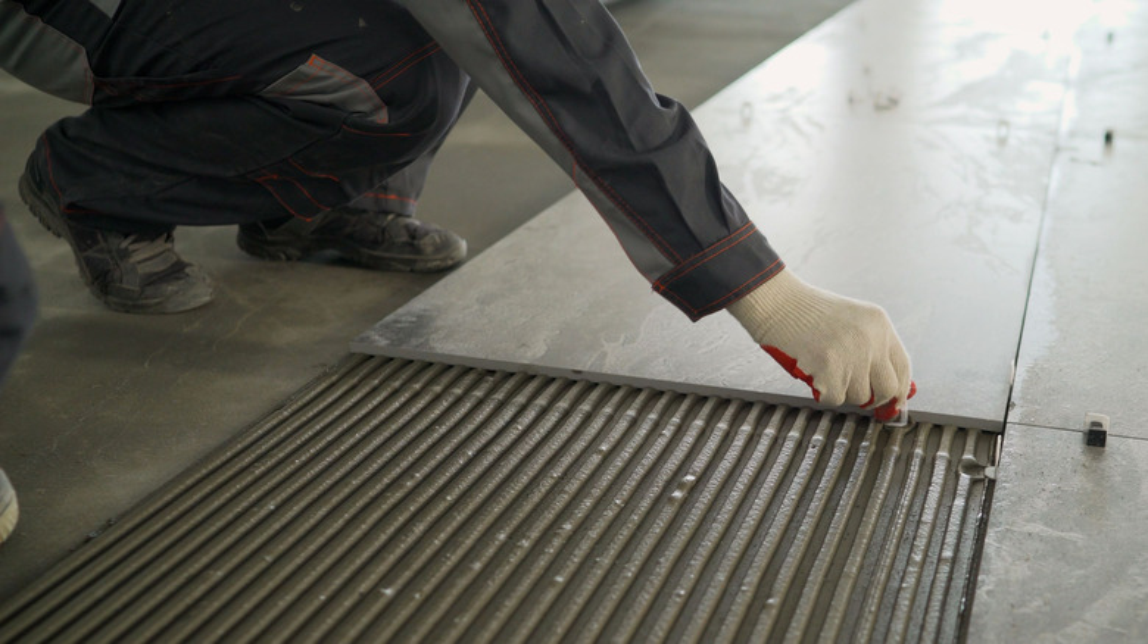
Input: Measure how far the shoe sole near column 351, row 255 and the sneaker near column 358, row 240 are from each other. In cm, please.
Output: 2 centimetres
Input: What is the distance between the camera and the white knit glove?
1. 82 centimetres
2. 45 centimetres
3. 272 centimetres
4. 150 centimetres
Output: 4
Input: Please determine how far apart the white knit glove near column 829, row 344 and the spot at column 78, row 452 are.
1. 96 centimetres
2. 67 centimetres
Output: 2
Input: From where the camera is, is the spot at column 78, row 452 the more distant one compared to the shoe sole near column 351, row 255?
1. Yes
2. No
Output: 2
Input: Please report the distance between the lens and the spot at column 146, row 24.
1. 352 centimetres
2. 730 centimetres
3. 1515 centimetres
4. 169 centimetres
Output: 4
